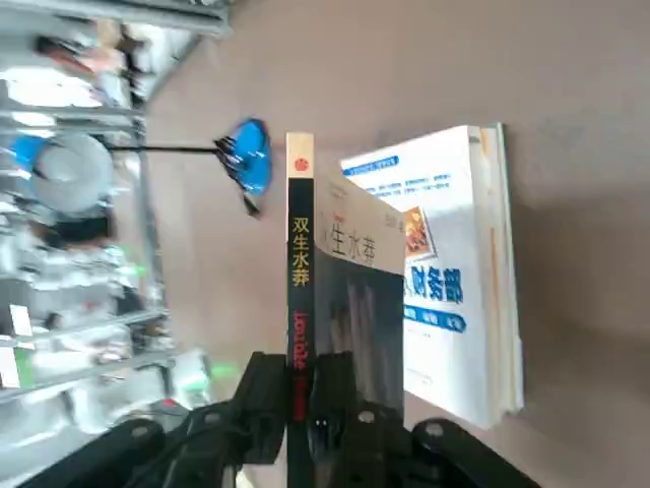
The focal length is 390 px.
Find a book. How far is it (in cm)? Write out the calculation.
Position in the image: (445, 178)
Endpoints: (419, 138), (500, 417)
Span in the image = sqrt((500 - 419)^2 + (417 - 138)^2) = 291 px
True span: about 23.7 cm
Distance from the camera = focal length * true span / span in the image = 390 * 23.7 / 291 = 31.8 cm
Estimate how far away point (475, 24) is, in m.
0.322
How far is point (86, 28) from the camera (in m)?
2.404
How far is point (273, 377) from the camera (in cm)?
12.5
